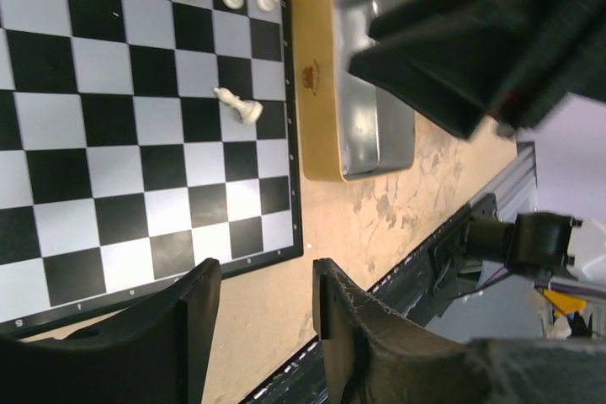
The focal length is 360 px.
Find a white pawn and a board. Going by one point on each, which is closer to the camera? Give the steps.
White pawn: at (248, 108), depth ≈ 29.0 cm
Board: at (107, 180), depth ≈ 23.1 cm
Compare the depths: 23.1 < 29.0
Answer: board
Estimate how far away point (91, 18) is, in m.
0.216
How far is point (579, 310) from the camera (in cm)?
80.4
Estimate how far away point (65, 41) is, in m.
0.209
